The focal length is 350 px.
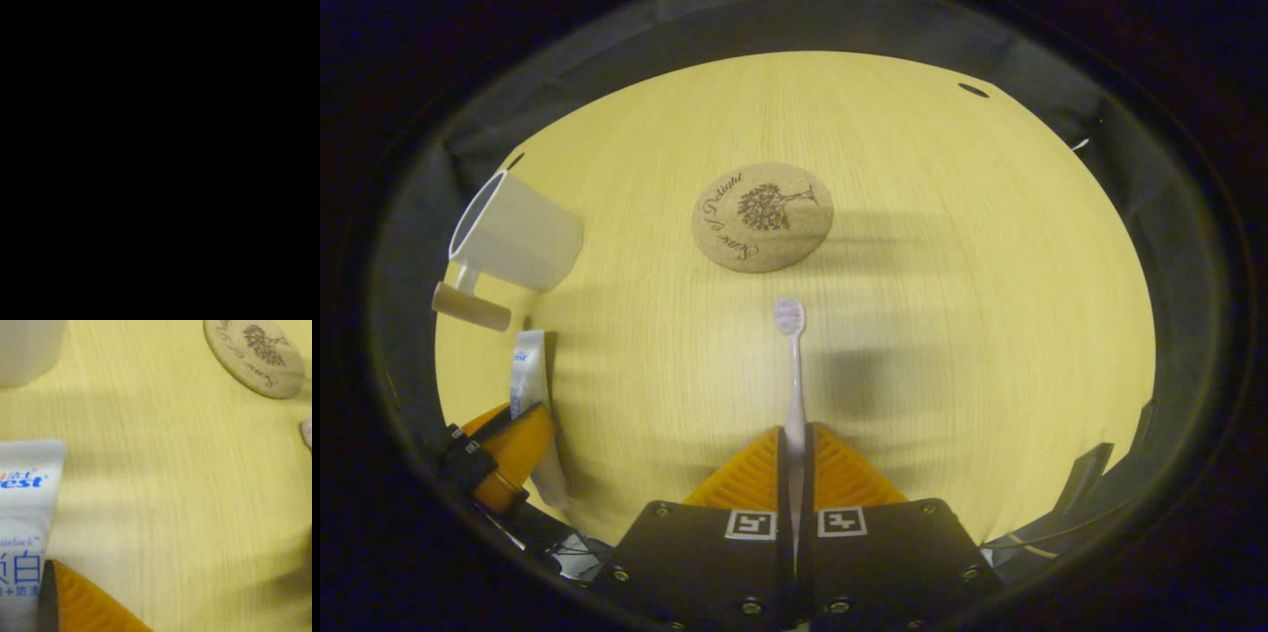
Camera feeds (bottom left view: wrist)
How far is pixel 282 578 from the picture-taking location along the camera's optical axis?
205 mm

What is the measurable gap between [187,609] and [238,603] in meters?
0.035

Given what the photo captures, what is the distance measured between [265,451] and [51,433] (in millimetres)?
141

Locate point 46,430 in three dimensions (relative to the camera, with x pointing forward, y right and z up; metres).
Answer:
(0.173, -0.058, 0.028)

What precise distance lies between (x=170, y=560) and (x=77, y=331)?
0.549 feet

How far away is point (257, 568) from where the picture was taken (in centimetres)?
19.9

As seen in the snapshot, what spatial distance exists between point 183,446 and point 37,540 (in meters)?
0.107

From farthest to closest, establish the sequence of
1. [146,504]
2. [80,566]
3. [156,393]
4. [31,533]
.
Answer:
[156,393], [146,504], [80,566], [31,533]

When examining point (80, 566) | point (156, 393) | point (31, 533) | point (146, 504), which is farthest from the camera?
point (156, 393)

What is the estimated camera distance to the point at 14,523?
4.99 inches

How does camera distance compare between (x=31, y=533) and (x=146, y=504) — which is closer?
(x=31, y=533)

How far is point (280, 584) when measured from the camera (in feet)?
0.666

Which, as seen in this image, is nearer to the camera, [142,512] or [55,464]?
[55,464]

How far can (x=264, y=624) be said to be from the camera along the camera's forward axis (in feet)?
0.633

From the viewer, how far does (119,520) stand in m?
0.174

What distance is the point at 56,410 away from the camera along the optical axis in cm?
17.8

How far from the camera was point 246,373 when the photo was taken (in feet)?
0.768

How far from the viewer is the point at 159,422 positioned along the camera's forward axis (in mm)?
200

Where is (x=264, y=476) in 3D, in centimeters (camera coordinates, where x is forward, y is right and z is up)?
(21.8, 7.1, -0.3)

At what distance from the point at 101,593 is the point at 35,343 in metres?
0.130

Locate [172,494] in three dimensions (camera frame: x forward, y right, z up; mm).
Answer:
(190, 10, -11)

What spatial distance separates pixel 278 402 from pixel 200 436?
8.3 cm

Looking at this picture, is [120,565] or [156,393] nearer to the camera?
[120,565]
